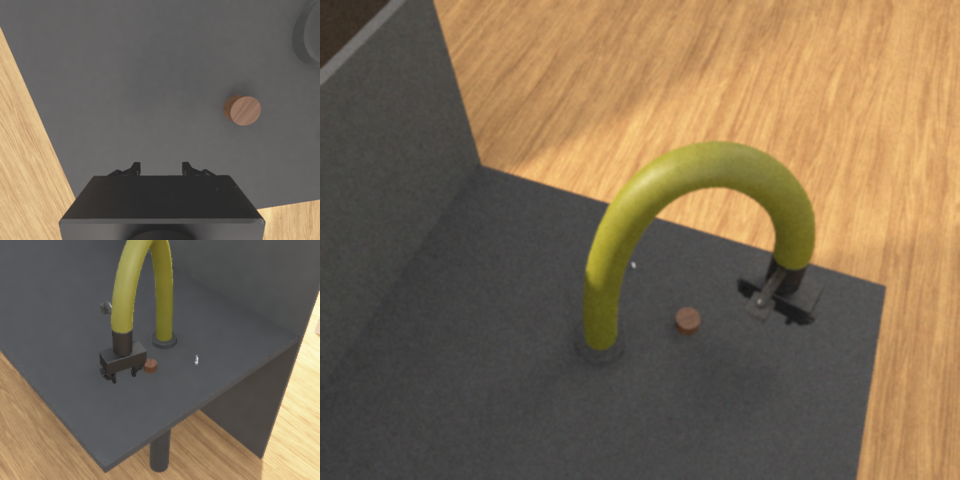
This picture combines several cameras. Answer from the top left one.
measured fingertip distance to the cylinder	14 cm
